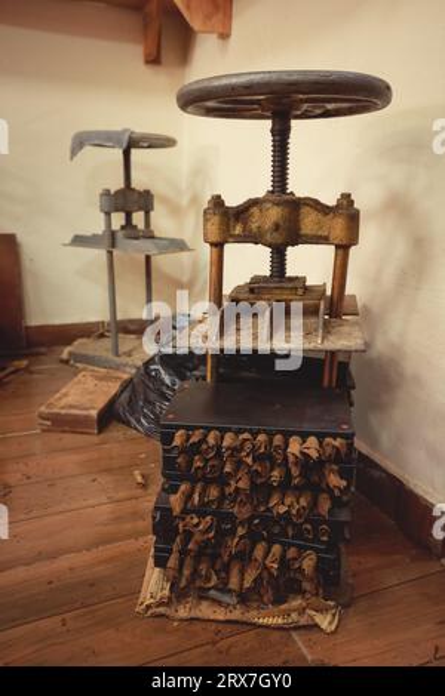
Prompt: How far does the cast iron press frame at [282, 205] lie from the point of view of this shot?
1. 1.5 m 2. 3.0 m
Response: 1. 1.5 m

